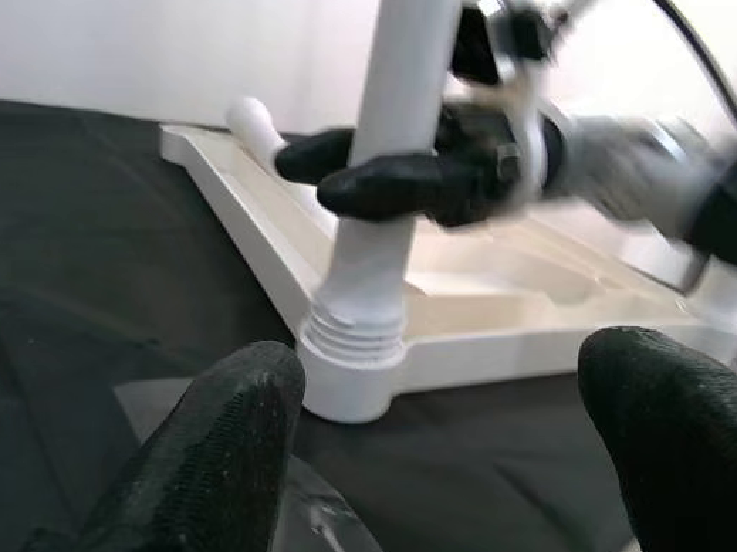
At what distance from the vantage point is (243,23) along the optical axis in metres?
0.839

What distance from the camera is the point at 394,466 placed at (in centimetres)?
27.6

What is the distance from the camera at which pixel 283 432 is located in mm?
92

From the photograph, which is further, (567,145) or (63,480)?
(567,145)

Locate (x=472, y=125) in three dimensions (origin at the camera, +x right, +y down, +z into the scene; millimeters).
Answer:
(51, -73, 281)

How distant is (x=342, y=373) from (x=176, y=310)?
131 mm

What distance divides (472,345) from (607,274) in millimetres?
240

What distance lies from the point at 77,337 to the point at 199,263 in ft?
0.419

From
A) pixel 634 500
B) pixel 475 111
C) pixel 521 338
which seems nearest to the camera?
pixel 634 500

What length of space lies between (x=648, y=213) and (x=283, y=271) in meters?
0.224

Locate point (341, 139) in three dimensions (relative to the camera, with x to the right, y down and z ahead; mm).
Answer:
(-13, -70, 300)

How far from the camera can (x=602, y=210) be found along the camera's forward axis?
32.9 cm

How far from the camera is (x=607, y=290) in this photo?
50.0 cm

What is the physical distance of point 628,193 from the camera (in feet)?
1.002

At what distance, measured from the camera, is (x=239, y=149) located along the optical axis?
1.960 feet

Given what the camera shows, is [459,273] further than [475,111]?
Yes

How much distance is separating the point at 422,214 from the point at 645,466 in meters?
0.207

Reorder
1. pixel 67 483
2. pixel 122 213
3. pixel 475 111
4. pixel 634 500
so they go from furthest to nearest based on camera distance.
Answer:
pixel 122 213 > pixel 475 111 > pixel 67 483 > pixel 634 500

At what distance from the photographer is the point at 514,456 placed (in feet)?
0.992

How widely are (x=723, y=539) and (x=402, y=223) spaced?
22.9 centimetres

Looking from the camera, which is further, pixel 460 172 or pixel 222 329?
pixel 222 329

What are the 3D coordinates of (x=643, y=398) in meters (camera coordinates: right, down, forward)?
(0.040, 0.018, 0.080)

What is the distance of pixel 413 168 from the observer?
26.2 centimetres
